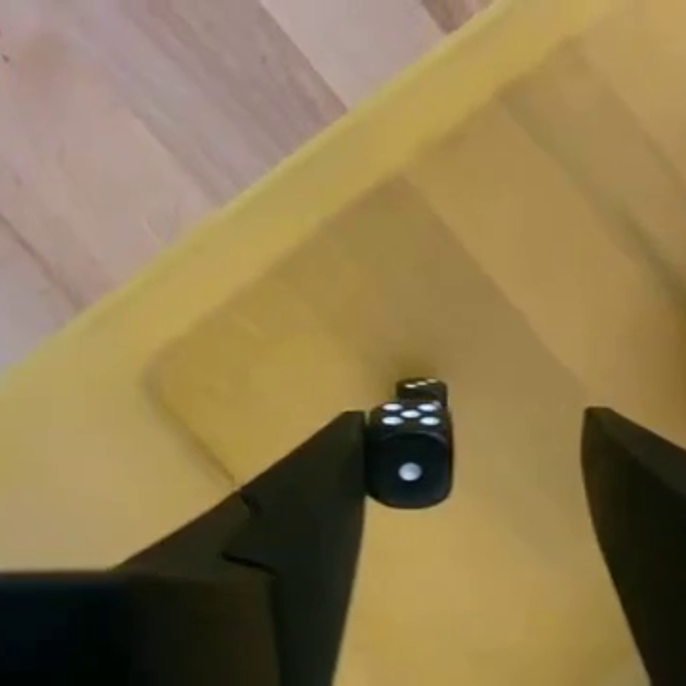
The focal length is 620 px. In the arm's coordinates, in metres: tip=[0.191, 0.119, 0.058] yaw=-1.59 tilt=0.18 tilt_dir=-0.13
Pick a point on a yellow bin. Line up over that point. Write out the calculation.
Yellow bin: pixel (494, 241)
Where the gripper would land: (462, 358)
Gap right in the picture ≈ 0.008 m
Gap up in the picture ≈ 0.033 m
Picture right, in the arm's axes = (cos(yaw), sin(yaw)) = (cos(-1.59), sin(-1.59)) = (-0.019, -1.000)
Picture up, in the arm's axes = (-sin(yaw), cos(yaw)) = (1.000, -0.019)
Move = gap right * picture right + gap up * picture up = 0.008 * (-0.019, -1.000) + 0.033 * (1.000, -0.019) = (0.033, -0.009) m
Target = tip + move = (0.191, 0.119) + (0.033, -0.009) = (0.224, 0.110) m
Length of the move = sqrt(0.033^2 + (-0.009)^2) = 0.034 m
Lined up before moving (within 0.02 m)? 0.034 >= 0.02, so no
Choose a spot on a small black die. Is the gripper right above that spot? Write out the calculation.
Small black die: pixel (408, 450)
Where the gripper would land: (462, 358)
Gap right in the picture ≈ -0.014 m
Gap up in the picture ≈ 0.003 m
Picture right, in the arm's axes = (cos(yaw), sin(yaw)) = (cos(-1.59), sin(-1.59)) = (-0.019, -1.000)
Picture up, in the arm's axes = (-sin(yaw), cos(yaw)) = (1.000, -0.019)
Move = gap right * picture right + gap up * picture up = -0.014 * (-0.019, -1.000) + 0.003 * (1.000, -0.019) = (0.003, 0.014) m
Target = tip + move = (0.191, 0.119) + (0.003, 0.014) = (0.194, 0.133) m
Length of the move = sqrt(0.003^2 + 0.014^2) = 0.014 m
Lined up (within 0.02 m)? 0.014 < 0.02, so yes
